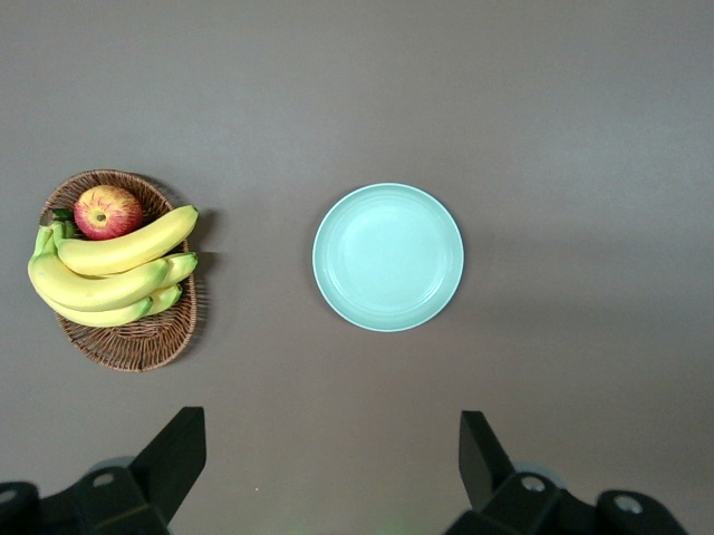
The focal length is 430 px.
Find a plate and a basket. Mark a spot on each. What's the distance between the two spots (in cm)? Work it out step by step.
Plate: pixel (386, 258), depth ≈ 59.2 cm
Basket: pixel (134, 347), depth ≈ 61.7 cm
Gap in the image plane ≈ 38.2 cm
Depth gap = 61.7 - 59.2 = 2.5 cm
Straight-line distance = √(gap in the image plane² + depth gap²) = √(38.2² + 2.5²) = 38.3 cm
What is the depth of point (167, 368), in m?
0.639
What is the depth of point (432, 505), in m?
0.666
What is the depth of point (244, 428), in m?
0.654
